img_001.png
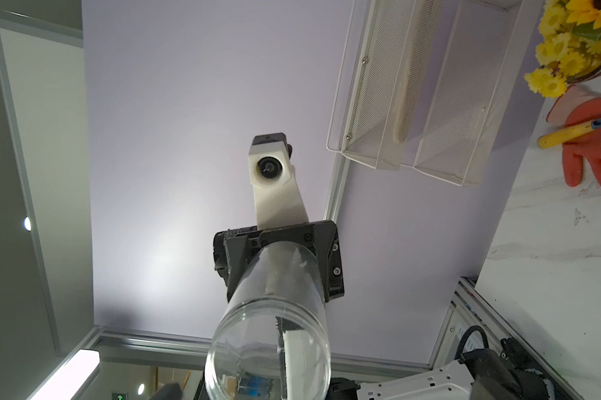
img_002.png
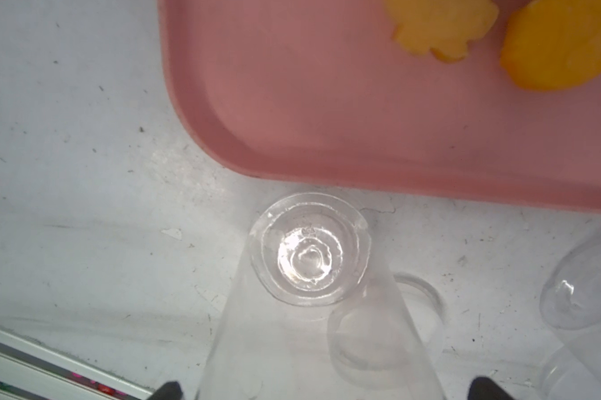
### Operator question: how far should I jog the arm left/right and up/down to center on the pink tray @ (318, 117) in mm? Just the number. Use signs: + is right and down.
[-4, -70]

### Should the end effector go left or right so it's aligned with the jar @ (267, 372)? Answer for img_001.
left

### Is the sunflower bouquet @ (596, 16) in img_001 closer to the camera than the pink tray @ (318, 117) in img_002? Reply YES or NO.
NO

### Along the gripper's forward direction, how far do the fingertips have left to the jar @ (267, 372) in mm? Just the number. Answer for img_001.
41

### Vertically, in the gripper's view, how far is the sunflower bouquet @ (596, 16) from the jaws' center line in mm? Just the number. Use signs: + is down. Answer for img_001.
-125

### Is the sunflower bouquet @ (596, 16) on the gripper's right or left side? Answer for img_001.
right

